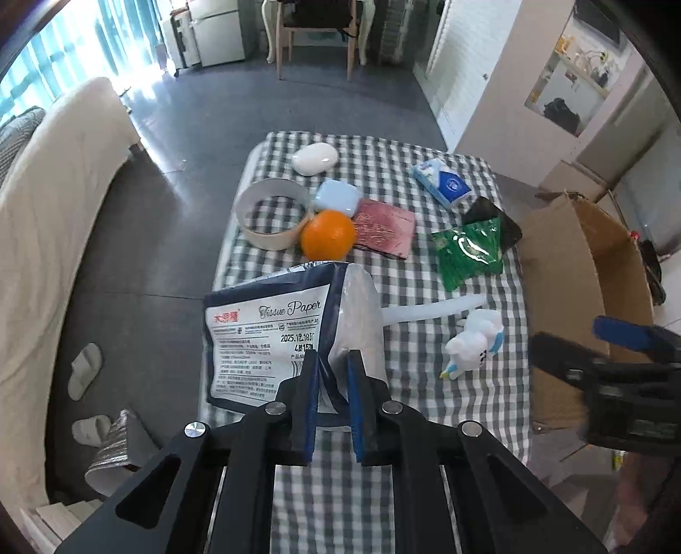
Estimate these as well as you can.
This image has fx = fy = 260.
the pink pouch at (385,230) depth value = 28 cm
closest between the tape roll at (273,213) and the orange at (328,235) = The orange
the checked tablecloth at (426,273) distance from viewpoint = 27 cm
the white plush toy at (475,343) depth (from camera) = 21 cm
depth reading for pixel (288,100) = 118 cm
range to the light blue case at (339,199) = 29 cm
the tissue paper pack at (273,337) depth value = 14 cm
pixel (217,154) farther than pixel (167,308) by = 24 cm
